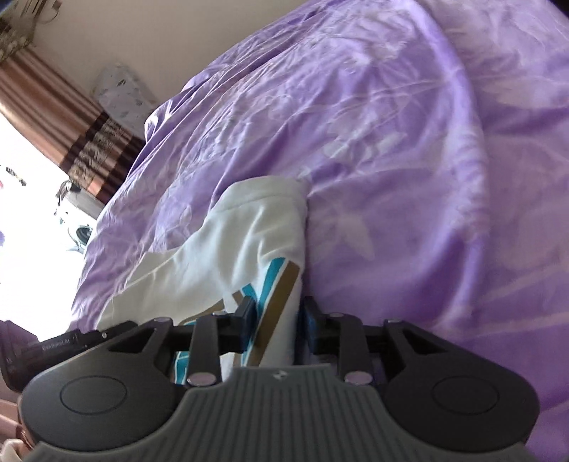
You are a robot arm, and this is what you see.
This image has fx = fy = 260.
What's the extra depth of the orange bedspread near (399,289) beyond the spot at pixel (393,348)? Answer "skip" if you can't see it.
skip
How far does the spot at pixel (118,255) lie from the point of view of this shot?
42.0 cm.
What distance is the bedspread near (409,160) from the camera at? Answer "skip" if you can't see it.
15.8 cm.
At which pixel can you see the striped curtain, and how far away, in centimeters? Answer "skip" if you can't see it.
(70,118), 120.5 cm
